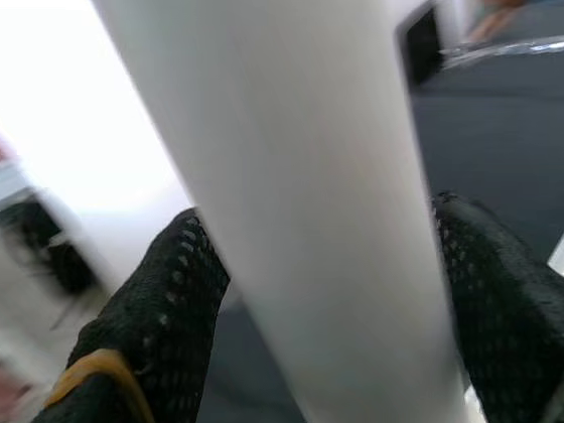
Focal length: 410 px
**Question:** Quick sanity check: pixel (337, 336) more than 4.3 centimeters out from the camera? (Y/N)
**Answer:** Y.

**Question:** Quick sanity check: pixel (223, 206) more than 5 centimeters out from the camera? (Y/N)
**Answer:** Y.

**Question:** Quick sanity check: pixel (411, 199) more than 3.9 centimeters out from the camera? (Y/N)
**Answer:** Y.

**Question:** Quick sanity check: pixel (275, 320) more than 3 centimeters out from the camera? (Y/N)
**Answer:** Y.

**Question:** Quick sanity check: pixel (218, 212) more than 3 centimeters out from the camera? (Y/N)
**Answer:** Y.

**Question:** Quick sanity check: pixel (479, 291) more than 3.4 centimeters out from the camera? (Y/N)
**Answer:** Y.

